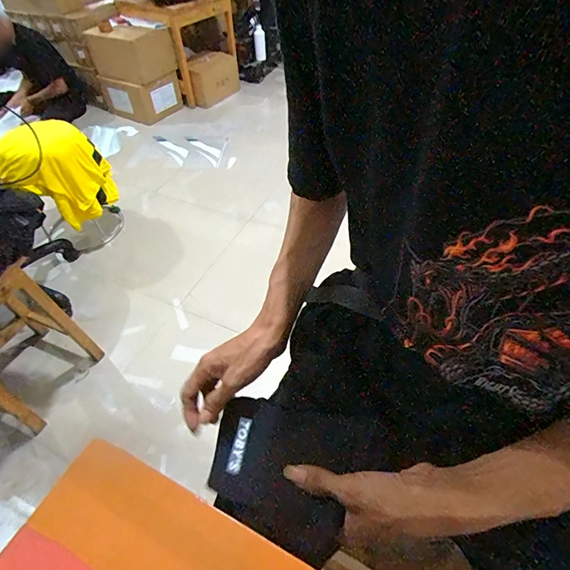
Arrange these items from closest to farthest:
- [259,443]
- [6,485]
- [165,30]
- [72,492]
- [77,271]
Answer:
[72,492]
[259,443]
[6,485]
[77,271]
[165,30]

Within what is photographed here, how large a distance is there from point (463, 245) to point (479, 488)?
0.178m

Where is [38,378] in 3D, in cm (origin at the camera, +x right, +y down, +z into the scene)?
(-87.9, 33.1, 127.9)

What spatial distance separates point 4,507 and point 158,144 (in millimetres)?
1982

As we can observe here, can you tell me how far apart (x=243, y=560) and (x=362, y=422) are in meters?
0.176

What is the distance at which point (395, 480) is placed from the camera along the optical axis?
0.285 meters

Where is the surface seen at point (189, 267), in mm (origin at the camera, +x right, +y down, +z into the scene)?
(-427, -79, 1592)

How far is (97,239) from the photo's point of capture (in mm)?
1797

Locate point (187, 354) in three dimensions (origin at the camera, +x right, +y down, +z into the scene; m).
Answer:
(-0.376, 0.267, 1.385)

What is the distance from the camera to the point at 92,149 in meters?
1.550

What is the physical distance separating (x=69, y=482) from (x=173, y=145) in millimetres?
2335

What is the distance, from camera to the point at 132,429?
1173mm

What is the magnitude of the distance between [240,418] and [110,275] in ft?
4.668

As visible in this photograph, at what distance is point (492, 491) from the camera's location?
0.256m

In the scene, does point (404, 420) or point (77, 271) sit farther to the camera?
point (77, 271)

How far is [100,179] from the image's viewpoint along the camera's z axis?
1.554m

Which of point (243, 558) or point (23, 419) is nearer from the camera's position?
point (243, 558)

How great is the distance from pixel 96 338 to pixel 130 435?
1.386 feet

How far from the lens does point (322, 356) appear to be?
39.2 centimetres

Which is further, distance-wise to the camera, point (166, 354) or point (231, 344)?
point (166, 354)

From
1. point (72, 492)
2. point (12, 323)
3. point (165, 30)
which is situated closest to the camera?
point (72, 492)

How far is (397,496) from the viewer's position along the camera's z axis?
274 mm

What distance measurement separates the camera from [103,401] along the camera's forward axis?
122.1 cm
